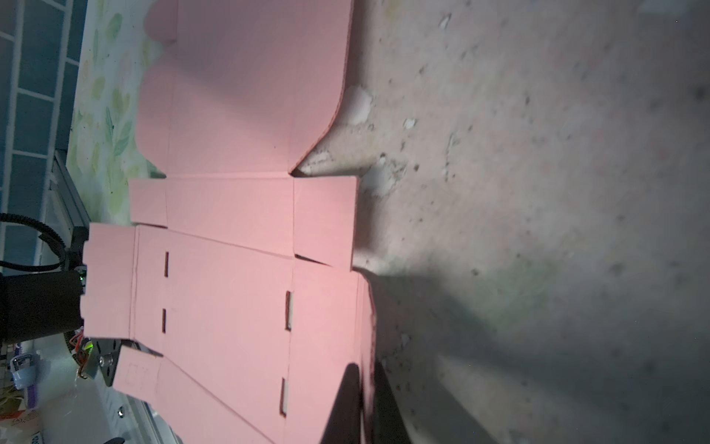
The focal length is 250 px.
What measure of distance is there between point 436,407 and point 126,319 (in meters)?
0.27

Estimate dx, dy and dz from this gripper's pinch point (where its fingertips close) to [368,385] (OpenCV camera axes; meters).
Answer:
(0.004, -0.005, -0.014)

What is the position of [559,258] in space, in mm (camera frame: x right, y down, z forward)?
(61, 7, 77)

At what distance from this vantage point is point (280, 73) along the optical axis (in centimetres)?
13.3

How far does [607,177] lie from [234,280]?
0.562ft

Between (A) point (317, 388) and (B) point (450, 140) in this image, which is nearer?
(B) point (450, 140)

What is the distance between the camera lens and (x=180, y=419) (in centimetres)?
18.3

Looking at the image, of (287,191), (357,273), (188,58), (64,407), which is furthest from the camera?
(64,407)

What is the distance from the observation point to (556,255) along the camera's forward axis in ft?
0.26

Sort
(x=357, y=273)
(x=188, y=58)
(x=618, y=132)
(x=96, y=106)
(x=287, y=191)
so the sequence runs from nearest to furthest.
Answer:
(x=618, y=132), (x=357, y=273), (x=287, y=191), (x=188, y=58), (x=96, y=106)

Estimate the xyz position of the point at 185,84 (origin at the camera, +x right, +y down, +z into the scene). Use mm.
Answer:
(-128, -100, 182)

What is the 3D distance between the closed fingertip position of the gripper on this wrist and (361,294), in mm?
28

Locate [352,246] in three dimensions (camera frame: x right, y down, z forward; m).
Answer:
(-0.004, 0.006, 0.109)

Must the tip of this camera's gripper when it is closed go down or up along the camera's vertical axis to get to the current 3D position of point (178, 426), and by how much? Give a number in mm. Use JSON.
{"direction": "down", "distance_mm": 83}

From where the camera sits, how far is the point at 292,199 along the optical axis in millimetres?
126

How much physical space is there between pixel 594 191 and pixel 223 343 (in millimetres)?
191

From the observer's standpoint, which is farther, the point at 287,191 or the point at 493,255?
the point at 287,191

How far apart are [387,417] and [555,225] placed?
73 mm

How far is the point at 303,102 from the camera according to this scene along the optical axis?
125 millimetres

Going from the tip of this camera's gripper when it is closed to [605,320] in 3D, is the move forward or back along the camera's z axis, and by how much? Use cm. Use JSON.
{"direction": "back", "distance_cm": 2.2}

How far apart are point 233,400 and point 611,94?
0.705 feet

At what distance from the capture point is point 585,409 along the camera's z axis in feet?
0.24

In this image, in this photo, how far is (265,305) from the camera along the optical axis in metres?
0.14

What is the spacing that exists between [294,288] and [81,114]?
454mm

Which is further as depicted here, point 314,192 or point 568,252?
point 314,192

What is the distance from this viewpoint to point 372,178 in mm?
110

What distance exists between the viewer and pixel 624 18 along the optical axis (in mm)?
70
